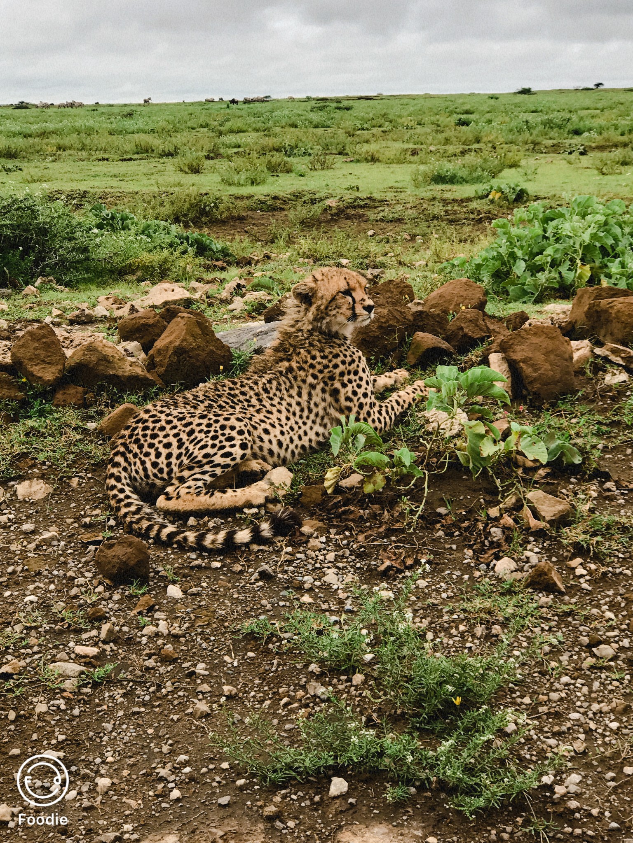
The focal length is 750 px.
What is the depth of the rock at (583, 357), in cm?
523.4
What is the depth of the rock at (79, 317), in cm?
730.1
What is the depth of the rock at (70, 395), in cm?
531.6
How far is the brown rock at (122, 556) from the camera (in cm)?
373.8
